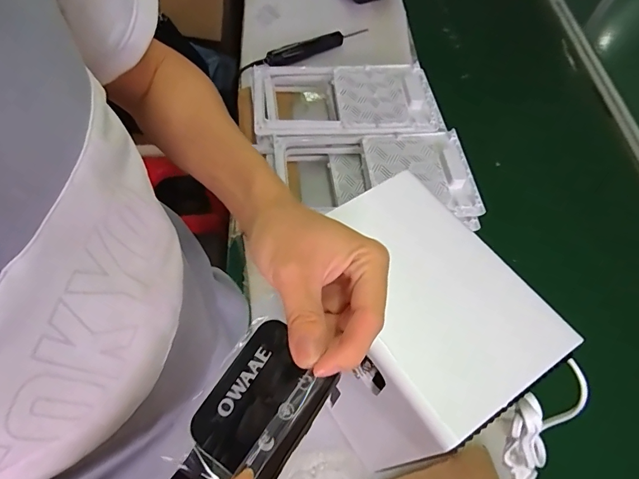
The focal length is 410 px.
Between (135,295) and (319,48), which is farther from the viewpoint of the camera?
(319,48)

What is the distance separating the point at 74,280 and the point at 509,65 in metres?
1.685

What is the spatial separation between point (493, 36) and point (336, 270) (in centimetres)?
167.6

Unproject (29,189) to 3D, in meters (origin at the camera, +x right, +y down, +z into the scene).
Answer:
(-0.135, -0.023, 0.188)

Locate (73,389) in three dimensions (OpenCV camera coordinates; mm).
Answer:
(-134, 82, 215)

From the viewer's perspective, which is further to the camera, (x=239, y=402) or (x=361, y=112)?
(x=361, y=112)

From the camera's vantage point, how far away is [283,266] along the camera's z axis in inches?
9.62

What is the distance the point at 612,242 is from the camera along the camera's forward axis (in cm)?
89.8

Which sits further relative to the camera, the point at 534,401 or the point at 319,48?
the point at 319,48

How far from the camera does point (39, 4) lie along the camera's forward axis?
0.695ft

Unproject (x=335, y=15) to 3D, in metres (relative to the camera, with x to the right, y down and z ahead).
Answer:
(0.040, -0.603, 1.155)

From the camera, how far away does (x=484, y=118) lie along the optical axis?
3.877ft

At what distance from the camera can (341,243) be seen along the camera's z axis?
0.845 feet

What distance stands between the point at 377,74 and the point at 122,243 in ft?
2.559

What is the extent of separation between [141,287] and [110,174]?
0.075 m

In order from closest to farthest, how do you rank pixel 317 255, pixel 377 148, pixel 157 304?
pixel 317 255 → pixel 157 304 → pixel 377 148

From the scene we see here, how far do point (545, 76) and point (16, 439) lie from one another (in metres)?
1.570

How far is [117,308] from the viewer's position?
9.52 inches

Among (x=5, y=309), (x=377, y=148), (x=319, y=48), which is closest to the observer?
(x=5, y=309)

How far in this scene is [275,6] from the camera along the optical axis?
1.213 metres

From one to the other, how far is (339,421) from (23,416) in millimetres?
450

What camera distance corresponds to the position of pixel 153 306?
0.275 m

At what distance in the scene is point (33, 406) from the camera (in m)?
0.195
